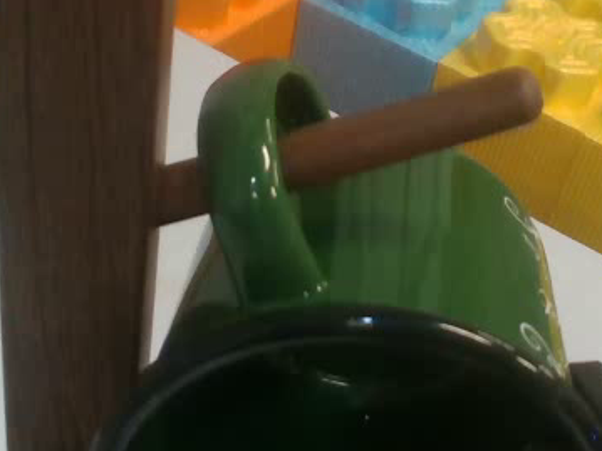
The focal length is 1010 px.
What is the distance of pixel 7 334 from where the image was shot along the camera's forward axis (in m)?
0.169

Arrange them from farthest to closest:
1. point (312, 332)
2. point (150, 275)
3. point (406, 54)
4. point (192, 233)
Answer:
point (406, 54) → point (192, 233) → point (150, 275) → point (312, 332)

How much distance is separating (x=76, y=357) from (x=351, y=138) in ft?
0.196

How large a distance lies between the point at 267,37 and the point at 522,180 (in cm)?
27.0

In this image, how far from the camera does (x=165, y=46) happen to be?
0.459 feet

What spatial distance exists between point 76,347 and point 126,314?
0.036 feet

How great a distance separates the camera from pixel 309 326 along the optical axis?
0.135 metres

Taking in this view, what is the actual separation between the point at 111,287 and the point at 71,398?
2.7 centimetres

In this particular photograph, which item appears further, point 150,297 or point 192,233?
point 192,233

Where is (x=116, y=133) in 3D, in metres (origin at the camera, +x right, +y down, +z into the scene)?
(-0.025, -0.013, 0.143)

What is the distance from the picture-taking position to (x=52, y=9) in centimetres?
13.1

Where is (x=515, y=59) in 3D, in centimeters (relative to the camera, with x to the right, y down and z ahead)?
(19.2, -14.9, 89.9)

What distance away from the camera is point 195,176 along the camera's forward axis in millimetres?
160

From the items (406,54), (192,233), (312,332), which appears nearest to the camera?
(312,332)

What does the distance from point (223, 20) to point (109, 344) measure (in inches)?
29.64

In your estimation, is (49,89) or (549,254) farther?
(549,254)

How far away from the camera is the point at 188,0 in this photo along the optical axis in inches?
34.02

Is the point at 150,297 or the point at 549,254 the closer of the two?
the point at 150,297

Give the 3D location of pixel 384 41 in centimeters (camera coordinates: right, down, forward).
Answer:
(7.7, -17.0, 93.2)

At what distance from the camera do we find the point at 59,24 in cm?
13.2

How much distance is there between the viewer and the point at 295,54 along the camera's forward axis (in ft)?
3.250

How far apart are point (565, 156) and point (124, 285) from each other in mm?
782

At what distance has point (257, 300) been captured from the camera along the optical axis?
143mm
